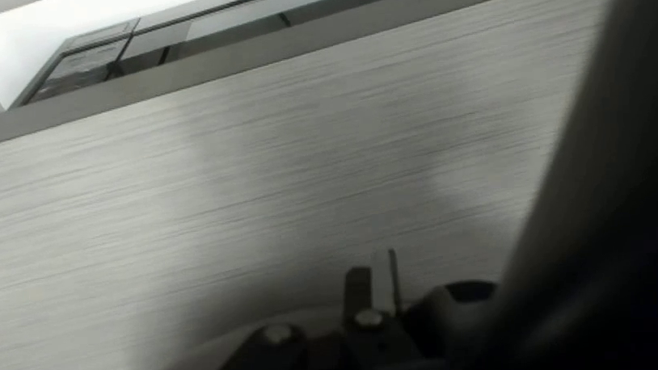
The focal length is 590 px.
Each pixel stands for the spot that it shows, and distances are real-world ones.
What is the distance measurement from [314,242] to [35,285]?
15.1cm

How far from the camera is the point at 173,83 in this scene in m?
0.271

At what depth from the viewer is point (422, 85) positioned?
0.268 m

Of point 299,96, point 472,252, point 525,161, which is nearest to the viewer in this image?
point 299,96

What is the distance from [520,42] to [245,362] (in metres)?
0.204

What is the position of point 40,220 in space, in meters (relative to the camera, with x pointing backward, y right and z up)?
(-0.300, -0.142, -0.018)

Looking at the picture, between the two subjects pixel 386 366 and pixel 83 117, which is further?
pixel 83 117

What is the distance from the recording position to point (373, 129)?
27.9 centimetres

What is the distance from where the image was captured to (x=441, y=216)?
309 millimetres

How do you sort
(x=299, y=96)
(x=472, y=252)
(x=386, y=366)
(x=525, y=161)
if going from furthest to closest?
(x=472, y=252) → (x=525, y=161) → (x=299, y=96) → (x=386, y=366)

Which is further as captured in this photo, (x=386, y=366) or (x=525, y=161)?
(x=525, y=161)

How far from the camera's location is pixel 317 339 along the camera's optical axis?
124mm

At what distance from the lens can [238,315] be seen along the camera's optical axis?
34.3cm

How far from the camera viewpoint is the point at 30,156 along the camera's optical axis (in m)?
0.280

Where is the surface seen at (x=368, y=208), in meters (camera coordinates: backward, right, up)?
(-0.304, 0.020, -0.012)

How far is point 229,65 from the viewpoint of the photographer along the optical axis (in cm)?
27.1

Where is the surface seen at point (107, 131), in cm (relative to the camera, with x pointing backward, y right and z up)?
(-27.4, -9.9, 2.4)

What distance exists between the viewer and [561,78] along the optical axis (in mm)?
269

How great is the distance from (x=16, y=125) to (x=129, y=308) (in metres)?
0.114

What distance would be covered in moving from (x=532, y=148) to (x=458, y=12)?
0.262ft

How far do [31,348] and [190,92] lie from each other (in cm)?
19.6

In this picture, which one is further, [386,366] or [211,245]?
[211,245]

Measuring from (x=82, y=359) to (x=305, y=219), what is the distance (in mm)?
169
